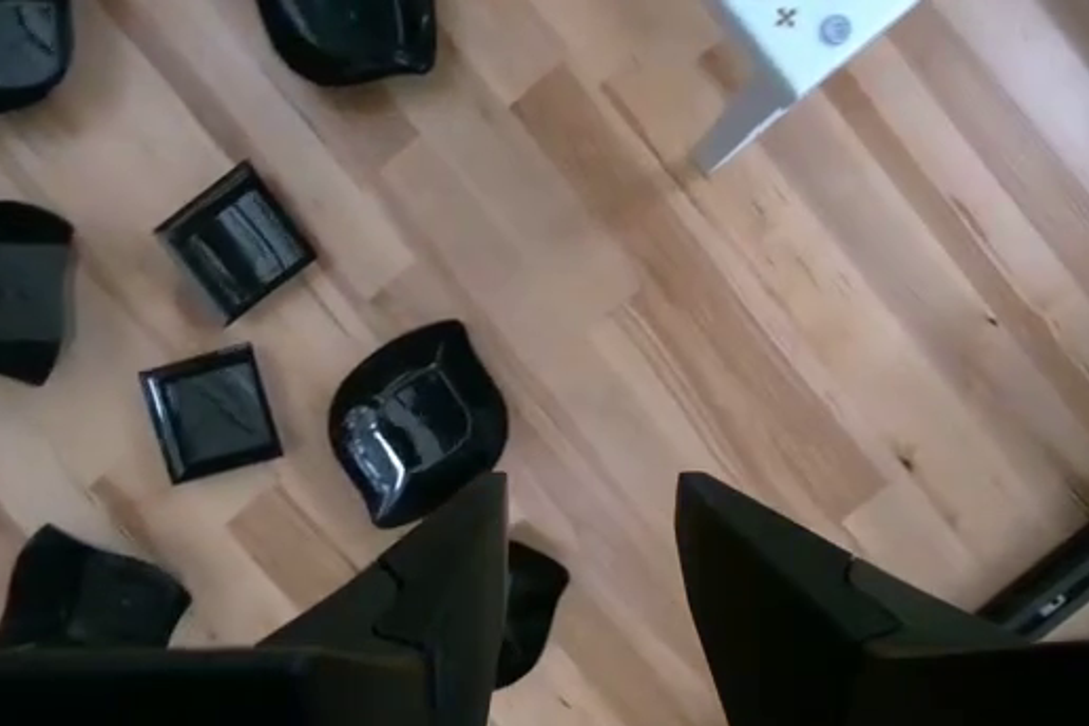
Q: If the small square plate near (231,235) must end up exactly halfway across the photo, which way does it travel, left or right?
A: right
Q: If someone accidentally deleted half the image and the glossy black mini plate near (207,399) survived, which half went, right or left?
A: right
